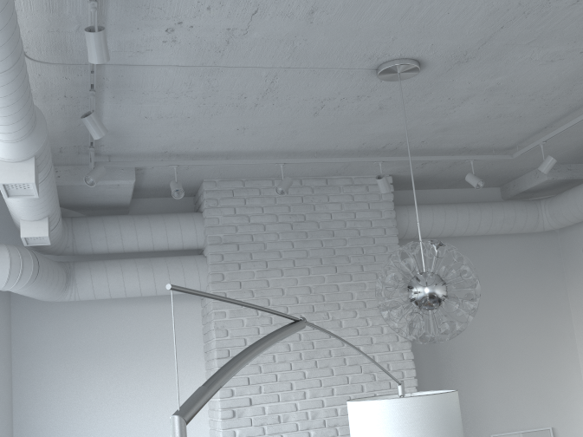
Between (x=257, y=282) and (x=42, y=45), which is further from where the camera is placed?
(x=257, y=282)

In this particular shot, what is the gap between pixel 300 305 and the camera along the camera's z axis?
6269 mm

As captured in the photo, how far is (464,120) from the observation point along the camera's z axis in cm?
542

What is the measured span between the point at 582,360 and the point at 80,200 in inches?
193

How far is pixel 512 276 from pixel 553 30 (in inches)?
152

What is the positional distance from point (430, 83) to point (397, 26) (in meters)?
0.89

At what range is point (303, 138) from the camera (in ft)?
17.9

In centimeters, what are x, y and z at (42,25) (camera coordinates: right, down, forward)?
(-112, -87, 347)

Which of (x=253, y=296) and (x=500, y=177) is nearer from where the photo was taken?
(x=253, y=296)

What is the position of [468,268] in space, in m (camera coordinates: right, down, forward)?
(0.91, 0.26, 3.92)

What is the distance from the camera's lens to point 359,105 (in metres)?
4.89

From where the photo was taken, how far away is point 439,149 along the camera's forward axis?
609cm

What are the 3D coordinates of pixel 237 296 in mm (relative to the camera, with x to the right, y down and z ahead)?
(-428, 619, 6149)

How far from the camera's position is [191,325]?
6.60 m

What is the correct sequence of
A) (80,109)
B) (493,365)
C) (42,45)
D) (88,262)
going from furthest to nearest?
1. (493,365)
2. (88,262)
3. (80,109)
4. (42,45)

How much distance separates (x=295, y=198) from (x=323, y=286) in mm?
775

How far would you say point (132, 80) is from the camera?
13.7ft

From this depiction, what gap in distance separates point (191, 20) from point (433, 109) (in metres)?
2.11

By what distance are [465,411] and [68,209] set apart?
13.0 ft

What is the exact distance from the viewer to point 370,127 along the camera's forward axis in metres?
5.37

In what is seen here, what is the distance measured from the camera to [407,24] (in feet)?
12.5

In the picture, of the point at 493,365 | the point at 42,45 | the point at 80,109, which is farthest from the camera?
the point at 493,365
